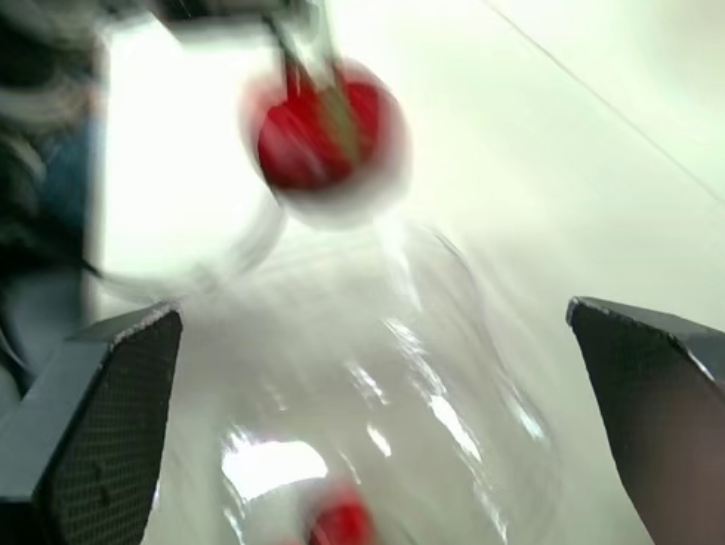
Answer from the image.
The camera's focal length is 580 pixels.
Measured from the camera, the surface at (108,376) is 0.067 metres away.
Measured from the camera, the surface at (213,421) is 0.306 metres away.
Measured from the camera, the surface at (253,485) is 0.279 metres away.
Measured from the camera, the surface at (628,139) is 0.400 metres away.
